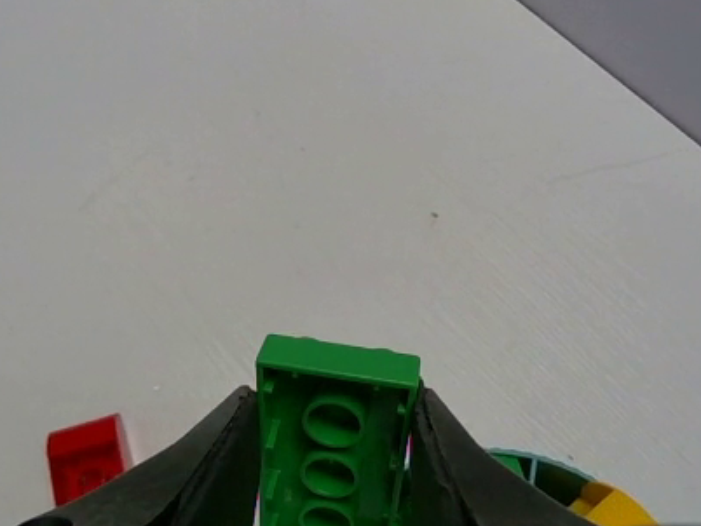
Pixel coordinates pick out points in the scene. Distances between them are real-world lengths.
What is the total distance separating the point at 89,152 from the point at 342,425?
0.32 metres

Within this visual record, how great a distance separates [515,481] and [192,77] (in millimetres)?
397

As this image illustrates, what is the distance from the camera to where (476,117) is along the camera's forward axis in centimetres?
43.5

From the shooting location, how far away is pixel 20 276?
36.7 centimetres

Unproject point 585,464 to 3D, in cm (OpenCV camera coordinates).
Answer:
(11.7, 10.0, 32.9)

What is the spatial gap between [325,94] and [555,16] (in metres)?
0.17

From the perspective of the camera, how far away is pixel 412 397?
132mm

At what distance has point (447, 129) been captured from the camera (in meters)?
0.43

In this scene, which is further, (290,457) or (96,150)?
(96,150)

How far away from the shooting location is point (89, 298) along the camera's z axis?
36.3 centimetres

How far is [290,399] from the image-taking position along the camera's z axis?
0.461ft

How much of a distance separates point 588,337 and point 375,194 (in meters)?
0.14

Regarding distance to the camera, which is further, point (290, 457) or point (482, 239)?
point (482, 239)

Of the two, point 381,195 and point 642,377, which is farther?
point 381,195

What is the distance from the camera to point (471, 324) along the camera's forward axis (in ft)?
1.20

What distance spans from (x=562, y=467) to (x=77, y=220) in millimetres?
289

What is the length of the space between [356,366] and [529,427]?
0.761 feet

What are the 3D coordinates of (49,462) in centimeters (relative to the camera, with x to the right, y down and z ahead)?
(-13.4, 8.9, 29.8)

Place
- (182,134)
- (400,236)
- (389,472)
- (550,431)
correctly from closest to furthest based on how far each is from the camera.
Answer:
(389,472), (550,431), (400,236), (182,134)

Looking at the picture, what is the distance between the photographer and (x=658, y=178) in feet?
1.37

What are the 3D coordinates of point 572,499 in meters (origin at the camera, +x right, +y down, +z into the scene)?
(0.079, 0.084, 0.235)

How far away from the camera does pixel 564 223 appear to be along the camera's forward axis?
0.40 meters

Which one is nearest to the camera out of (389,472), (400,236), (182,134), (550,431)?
(389,472)
